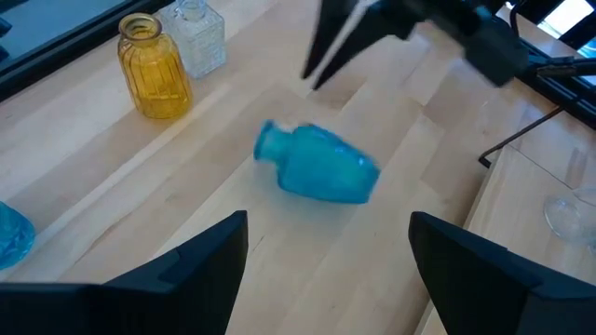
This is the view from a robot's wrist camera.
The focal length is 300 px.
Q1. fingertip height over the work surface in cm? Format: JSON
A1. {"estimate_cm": 23}

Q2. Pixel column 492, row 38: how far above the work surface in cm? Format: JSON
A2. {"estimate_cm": 24}

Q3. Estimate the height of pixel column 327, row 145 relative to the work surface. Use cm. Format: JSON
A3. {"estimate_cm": 9}

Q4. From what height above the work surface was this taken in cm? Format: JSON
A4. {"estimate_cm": 33}

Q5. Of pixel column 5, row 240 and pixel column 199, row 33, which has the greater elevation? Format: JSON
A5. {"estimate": "pixel column 199, row 33"}

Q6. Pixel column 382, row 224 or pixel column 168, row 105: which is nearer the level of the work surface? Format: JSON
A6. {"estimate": "pixel column 382, row 224"}

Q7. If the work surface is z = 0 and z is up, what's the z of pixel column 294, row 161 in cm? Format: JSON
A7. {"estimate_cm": 8}

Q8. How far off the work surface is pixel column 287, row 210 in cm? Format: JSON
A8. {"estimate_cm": 0}

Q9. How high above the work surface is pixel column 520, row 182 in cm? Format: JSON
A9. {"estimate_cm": 5}

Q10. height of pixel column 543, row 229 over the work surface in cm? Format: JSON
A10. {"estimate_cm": 5}

